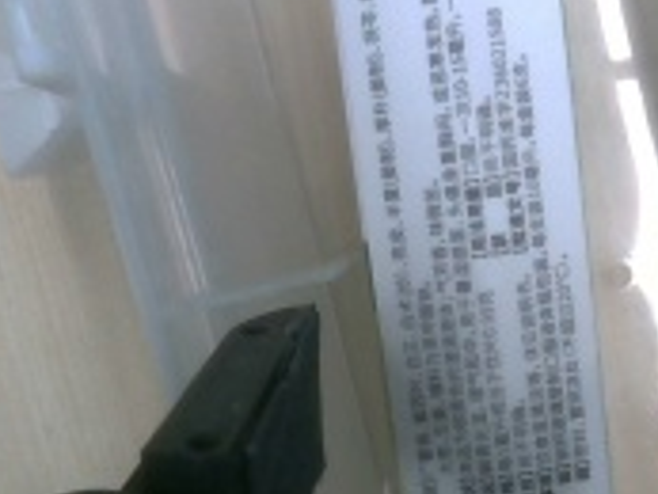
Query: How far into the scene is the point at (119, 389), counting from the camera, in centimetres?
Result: 21.1 centimetres
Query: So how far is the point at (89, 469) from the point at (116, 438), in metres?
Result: 0.011 metres
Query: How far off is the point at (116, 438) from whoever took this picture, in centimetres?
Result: 21.2 centimetres
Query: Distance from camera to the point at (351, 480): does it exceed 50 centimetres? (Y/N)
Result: N
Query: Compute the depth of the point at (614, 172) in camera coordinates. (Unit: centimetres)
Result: 19.3 centimetres
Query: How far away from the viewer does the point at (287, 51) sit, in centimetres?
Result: 20.0 centimetres
